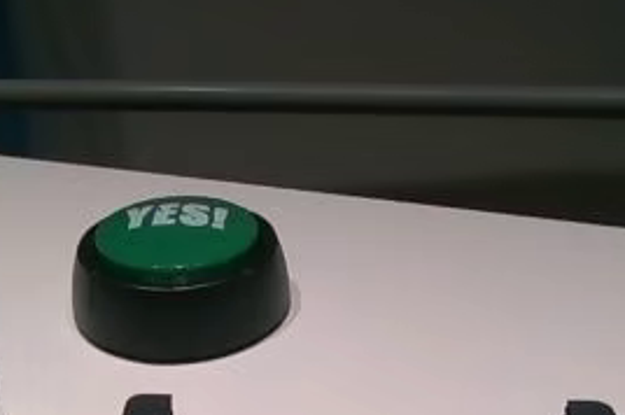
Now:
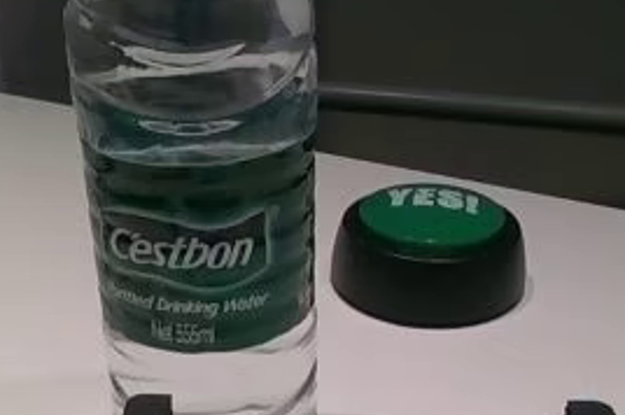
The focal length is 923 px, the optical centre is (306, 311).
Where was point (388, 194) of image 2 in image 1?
[126, 215]
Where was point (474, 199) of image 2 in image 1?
[222, 210]
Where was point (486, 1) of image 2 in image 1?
out of view
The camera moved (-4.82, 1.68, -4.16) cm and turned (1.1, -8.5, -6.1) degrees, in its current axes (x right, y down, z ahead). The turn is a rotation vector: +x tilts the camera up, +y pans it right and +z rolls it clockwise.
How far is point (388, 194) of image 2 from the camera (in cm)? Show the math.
Same point in image 1: (126, 215)
Lens distortion: small
Without the rotation = (126, 215) rotated by (-1.1, 8.5, 6.1) degrees = (275, 223)
Shift in x = 275 - 388 = -113 px
Pixels from centre = 275 - 306 = -31 px
Depth = (focal length × move right - pixels from centre × move ahead) / shift = (923 × (-4.82) - (-31) × (-4.16)) / (-113) = (-4448.86 - 128.96) / (-113) = -4577.82 / (-113) = 40.5 cm
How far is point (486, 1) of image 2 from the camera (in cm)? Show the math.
Same point in image 1: out of view, so can't triangulate
Depth ≈ 92.4 cm
